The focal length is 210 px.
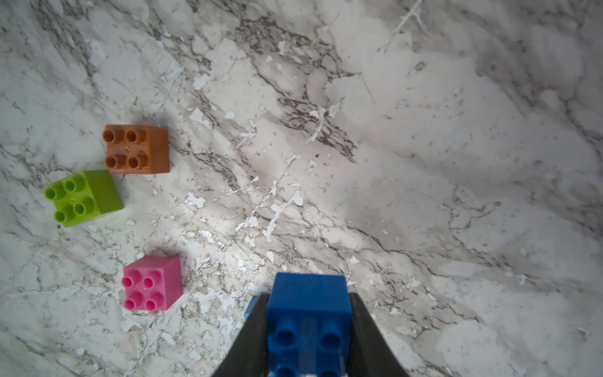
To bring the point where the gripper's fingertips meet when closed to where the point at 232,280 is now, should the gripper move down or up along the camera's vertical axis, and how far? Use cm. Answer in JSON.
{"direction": "down", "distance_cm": 1.9}

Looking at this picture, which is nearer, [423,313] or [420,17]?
[420,17]

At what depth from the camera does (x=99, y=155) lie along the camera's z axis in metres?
0.167

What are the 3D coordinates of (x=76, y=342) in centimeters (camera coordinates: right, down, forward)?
(-20.2, 12.9, 18.8)

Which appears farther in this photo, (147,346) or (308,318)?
(147,346)

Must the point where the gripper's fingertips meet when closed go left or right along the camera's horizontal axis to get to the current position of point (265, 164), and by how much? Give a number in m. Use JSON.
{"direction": "left", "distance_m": 0.029}

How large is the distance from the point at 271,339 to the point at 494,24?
21.4 cm

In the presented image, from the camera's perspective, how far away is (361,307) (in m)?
0.076

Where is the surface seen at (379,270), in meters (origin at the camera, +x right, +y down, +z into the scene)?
(0.059, 0.059, 0.163)

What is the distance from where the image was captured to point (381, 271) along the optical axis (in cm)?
16.3

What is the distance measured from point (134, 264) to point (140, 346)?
0.265 ft

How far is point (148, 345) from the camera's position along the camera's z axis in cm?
18.4

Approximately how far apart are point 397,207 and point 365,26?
0.121 m

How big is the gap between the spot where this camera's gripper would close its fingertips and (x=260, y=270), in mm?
83

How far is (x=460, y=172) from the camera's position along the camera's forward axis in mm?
152

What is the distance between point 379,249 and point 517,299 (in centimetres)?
10.9

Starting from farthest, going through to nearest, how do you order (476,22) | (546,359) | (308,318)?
(546,359) → (476,22) → (308,318)

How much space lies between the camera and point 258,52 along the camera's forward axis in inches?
5.96

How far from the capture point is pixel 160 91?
0.159 meters

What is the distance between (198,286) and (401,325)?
166 mm

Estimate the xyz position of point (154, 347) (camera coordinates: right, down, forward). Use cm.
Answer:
(-13.0, 13.0, 18.4)

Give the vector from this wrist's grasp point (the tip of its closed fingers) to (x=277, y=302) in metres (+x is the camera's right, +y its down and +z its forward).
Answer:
(-0.010, -0.013, -0.021)

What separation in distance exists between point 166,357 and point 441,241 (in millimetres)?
246

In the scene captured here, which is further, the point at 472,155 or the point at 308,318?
the point at 472,155

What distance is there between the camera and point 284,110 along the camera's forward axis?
15.5 cm

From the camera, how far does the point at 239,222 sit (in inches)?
6.54

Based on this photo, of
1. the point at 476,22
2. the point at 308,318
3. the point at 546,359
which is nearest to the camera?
the point at 308,318
